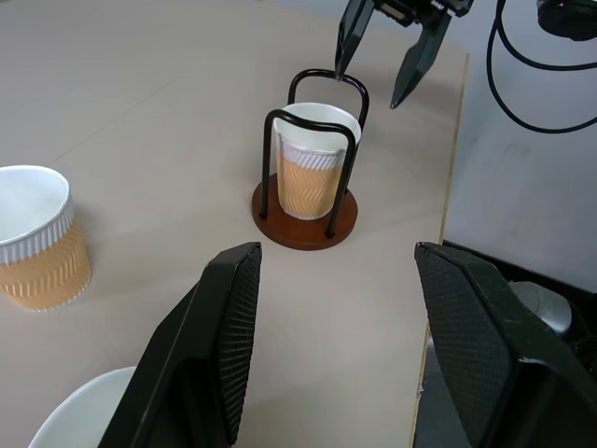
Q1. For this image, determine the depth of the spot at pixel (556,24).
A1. It's roughly 0.284 m from the lens.

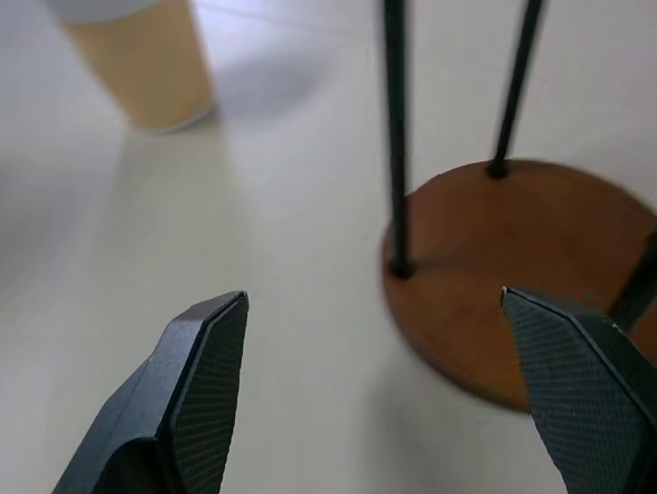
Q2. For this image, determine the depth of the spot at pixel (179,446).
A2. It's roughly 0.062 m from the lens.

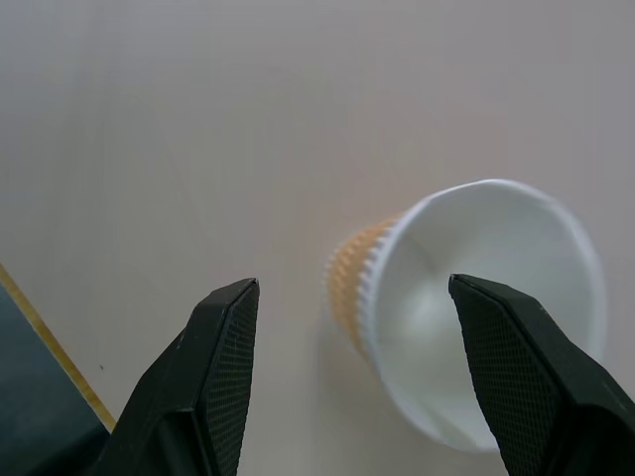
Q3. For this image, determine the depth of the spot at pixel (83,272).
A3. It's roughly 0.166 m from the lens.

